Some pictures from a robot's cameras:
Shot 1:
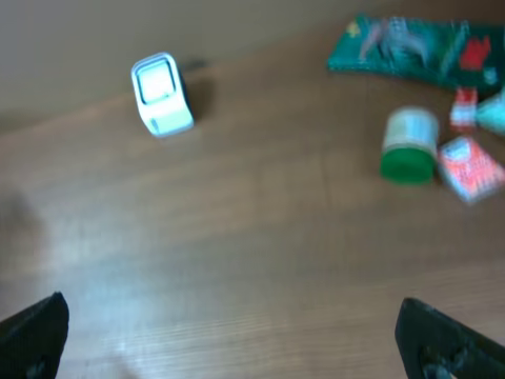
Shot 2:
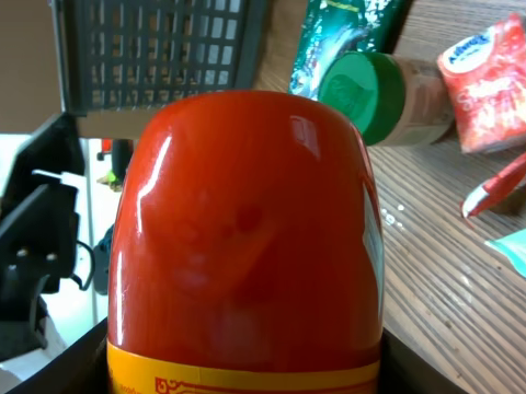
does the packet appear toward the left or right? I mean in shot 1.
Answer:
right
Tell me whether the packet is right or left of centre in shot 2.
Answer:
right
